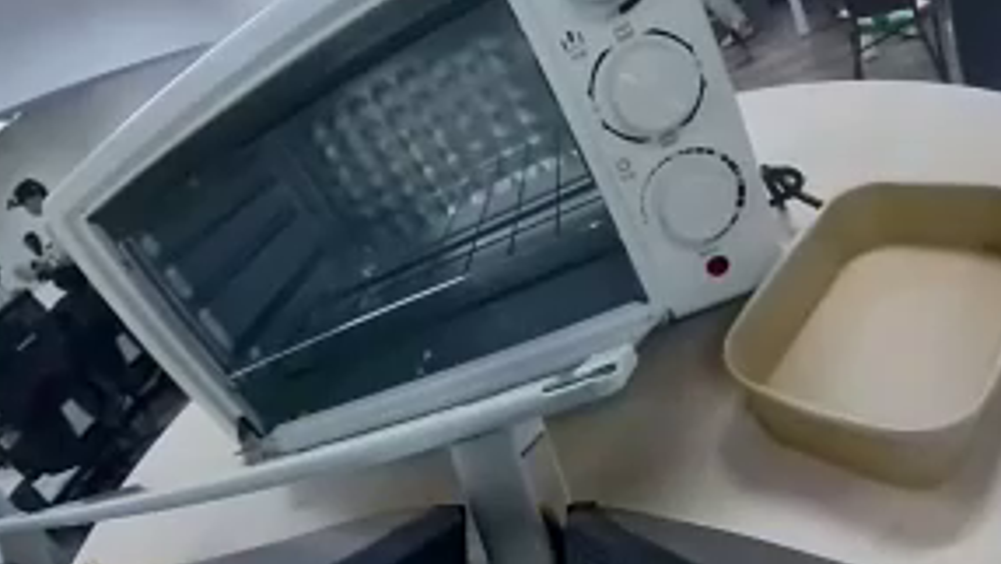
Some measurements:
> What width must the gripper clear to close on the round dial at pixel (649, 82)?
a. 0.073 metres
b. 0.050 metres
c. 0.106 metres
b
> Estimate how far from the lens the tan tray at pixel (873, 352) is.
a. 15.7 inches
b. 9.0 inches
b
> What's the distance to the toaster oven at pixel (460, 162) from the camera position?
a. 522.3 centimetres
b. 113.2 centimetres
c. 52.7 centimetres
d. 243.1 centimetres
c
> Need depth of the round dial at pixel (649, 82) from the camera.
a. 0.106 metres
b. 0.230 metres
b
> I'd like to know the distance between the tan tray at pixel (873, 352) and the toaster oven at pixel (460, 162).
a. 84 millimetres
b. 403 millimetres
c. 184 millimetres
b
